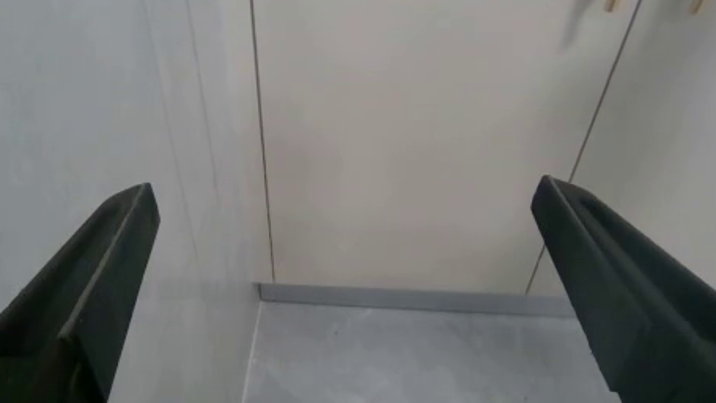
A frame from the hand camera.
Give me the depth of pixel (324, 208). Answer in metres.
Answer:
Around 0.719 metres.
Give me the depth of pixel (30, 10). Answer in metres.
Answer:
Around 0.201 metres.
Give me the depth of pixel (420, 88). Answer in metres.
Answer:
Around 0.606 metres.
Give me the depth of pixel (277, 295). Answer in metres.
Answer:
Around 0.901 metres.
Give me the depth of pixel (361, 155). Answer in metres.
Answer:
Around 0.662 metres.
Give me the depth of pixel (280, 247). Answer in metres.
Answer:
Around 0.769 metres.
